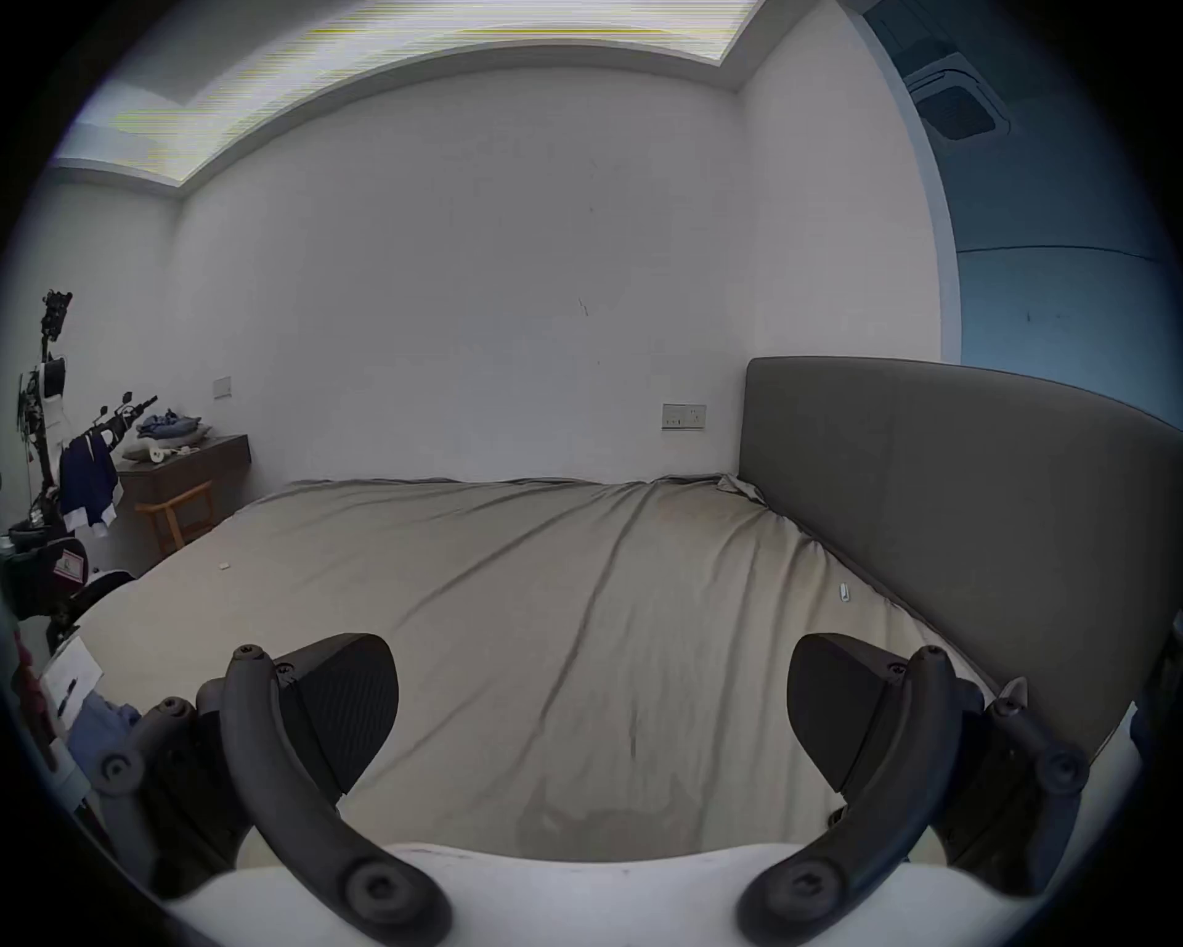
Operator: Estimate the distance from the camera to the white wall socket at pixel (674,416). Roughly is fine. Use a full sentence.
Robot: Relative to the camera, the white wall socket at pixel (674,416) sits at a depth of 131 cm.
